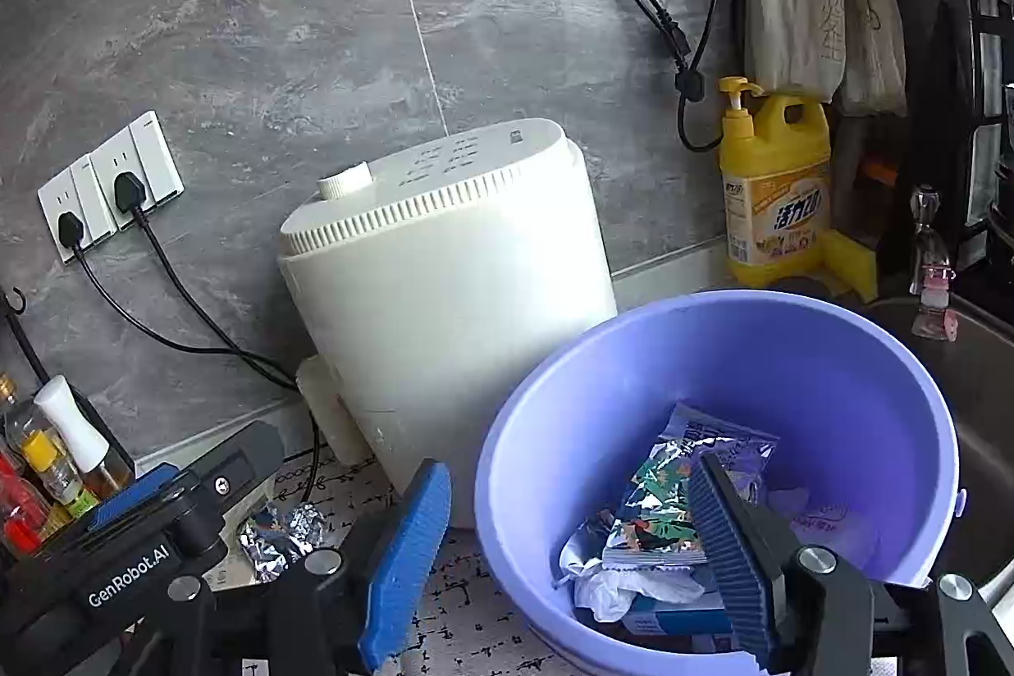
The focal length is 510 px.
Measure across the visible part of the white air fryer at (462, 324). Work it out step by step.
Real size ≈ 18.5 cm
Opposite edges: (334, 380), (606, 262)
Apparent size = √((606 − 334)² + (380 − 262)²) = 296 px
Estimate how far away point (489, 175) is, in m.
0.240
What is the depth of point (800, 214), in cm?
51.3
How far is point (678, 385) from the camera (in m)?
0.279
